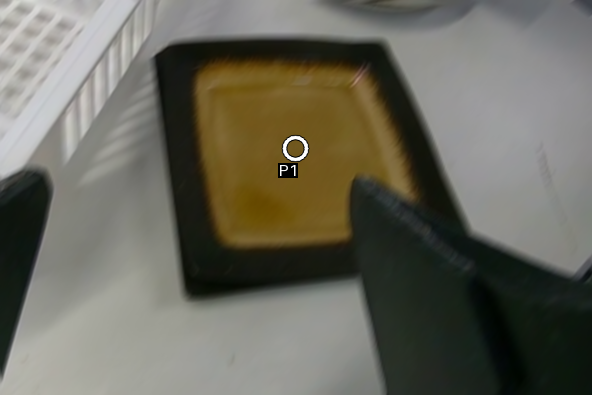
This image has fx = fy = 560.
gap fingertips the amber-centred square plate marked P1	11 inches
